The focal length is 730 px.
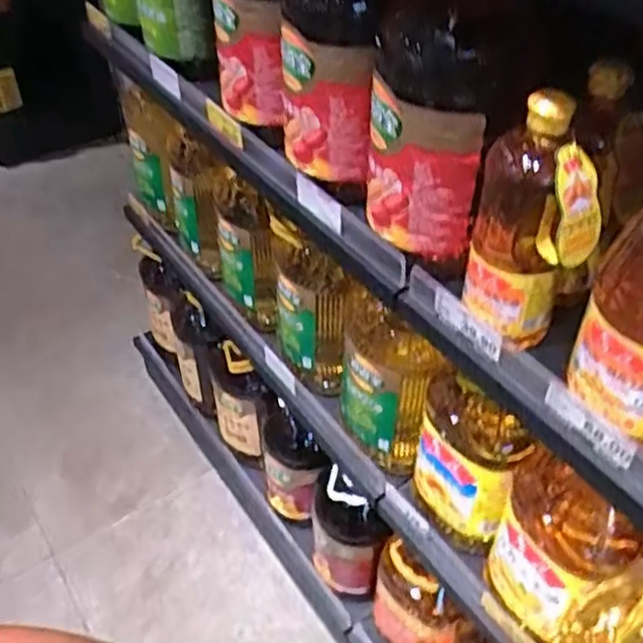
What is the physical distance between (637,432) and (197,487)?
136.7cm

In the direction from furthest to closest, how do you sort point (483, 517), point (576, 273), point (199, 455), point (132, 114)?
point (199, 455)
point (132, 114)
point (483, 517)
point (576, 273)

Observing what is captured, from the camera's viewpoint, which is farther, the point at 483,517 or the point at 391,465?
the point at 391,465

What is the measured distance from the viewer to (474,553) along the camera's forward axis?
999 millimetres

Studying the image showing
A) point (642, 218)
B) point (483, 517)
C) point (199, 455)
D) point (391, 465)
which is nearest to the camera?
point (642, 218)

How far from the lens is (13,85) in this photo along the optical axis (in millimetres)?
2580

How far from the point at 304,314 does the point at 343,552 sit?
0.45m

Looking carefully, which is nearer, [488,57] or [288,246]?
[488,57]

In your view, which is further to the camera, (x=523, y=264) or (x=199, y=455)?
(x=199, y=455)

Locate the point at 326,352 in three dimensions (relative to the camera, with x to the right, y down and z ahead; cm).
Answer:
(0.9, 5.1, 118.6)

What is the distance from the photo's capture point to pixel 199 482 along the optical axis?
70.92 inches

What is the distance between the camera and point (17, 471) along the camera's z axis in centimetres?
190.1

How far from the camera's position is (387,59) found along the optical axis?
0.71m

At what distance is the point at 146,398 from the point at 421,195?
133.1cm

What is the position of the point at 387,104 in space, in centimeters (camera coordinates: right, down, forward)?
(6.7, -22.0, 73.6)

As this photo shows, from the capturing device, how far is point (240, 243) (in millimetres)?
1222

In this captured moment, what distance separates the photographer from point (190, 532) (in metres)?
1.82

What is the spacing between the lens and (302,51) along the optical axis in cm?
80.3

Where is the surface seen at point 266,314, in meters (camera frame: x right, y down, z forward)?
(-0.100, -0.013, 1.309)

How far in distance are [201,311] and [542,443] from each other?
0.96 metres

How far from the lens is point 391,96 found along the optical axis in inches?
28.91

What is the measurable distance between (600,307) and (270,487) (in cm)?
95.2

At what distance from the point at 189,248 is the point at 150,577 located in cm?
77.0
